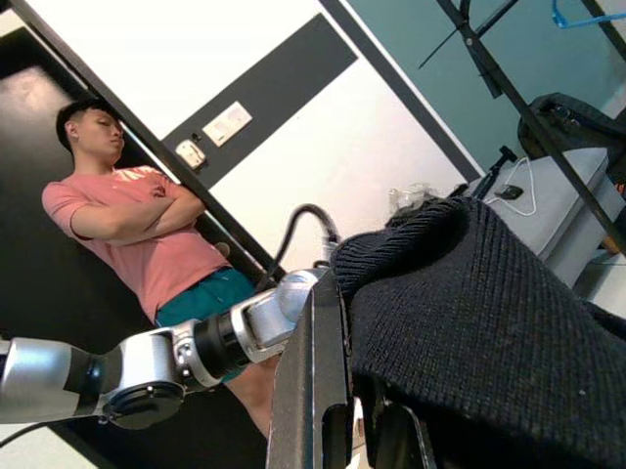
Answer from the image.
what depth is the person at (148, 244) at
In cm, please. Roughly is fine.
The camera sees the person at (148, 244) at a depth of 121 cm.

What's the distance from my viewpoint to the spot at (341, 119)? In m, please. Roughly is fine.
The spot at (341, 119) sits 1.46 m from the camera.

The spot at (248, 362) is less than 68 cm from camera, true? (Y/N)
Y

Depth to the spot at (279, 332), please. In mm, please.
The camera is separated from the spot at (279, 332) by 340 mm.

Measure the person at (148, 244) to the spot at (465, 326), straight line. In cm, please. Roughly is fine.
The distance of the person at (148, 244) from the spot at (465, 326) is about 127 cm.

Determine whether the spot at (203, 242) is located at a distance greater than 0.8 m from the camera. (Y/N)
Y

